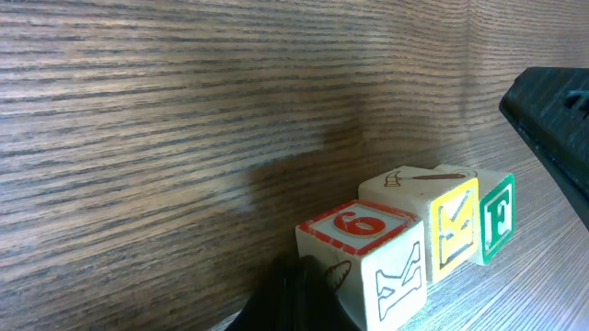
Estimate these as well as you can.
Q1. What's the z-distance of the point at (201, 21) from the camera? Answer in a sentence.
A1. I'd say 7.6 centimeters.

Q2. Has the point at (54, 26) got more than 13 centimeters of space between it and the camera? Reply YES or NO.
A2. NO

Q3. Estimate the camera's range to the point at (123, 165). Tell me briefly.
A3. 7.1 centimeters from the camera.

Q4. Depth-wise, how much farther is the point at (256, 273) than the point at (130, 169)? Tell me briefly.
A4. 2.3 centimeters farther.

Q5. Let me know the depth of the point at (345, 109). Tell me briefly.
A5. 10.7 centimeters or so.

